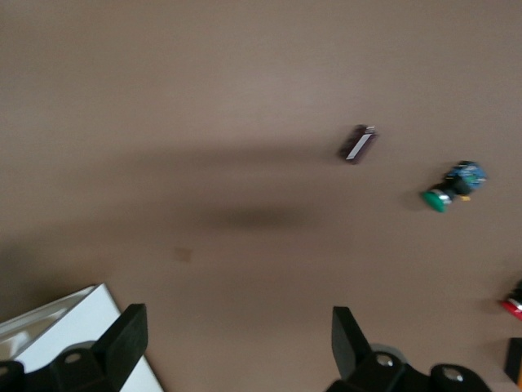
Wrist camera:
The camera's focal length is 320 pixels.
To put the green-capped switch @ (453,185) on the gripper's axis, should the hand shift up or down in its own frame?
Up.
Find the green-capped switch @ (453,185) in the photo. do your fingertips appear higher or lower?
Lower.
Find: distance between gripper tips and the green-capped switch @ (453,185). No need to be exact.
40 cm.
